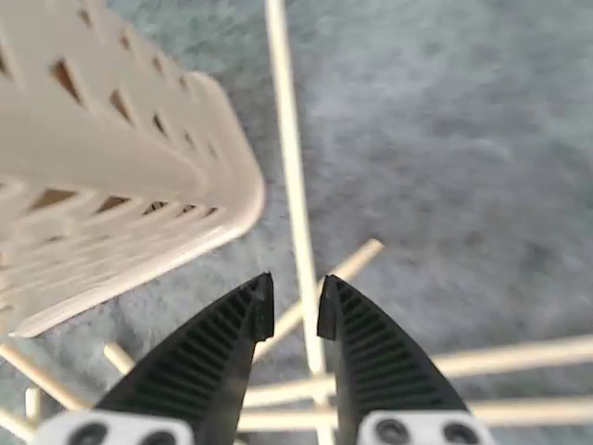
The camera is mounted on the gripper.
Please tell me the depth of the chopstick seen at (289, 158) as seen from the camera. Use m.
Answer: ~0.165 m.
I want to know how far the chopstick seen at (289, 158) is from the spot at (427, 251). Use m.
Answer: ~0.064 m.
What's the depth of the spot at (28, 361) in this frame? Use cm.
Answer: ~17.7 cm.
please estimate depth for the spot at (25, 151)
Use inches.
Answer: ~2.6 in.
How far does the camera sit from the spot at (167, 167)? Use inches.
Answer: ~4.1 in.
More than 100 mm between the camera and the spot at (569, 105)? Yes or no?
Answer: Yes.
